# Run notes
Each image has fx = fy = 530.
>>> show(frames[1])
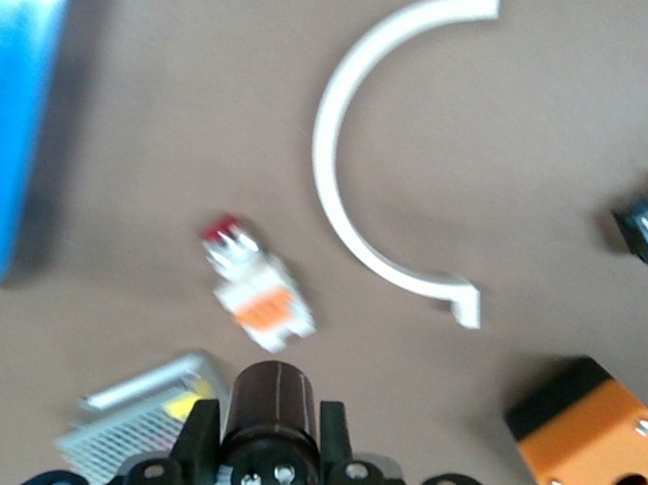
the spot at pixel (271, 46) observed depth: 11.5 inches
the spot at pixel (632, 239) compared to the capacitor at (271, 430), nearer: The capacitor at (271, 430)
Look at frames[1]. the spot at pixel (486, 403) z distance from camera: 13.8 inches
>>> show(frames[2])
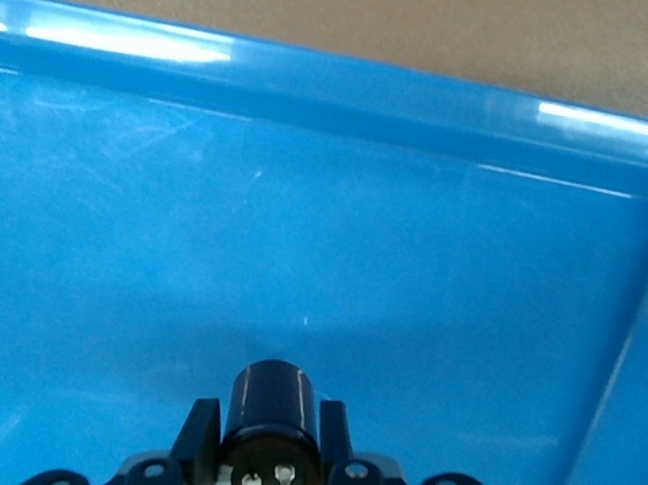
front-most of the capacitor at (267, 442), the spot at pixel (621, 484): The capacitor at (267, 442)
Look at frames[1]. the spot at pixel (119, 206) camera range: 12.4 inches
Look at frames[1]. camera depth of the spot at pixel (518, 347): 13.4 inches
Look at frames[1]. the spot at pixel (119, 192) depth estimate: 12.3 inches
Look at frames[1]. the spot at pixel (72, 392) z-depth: 13.7 inches
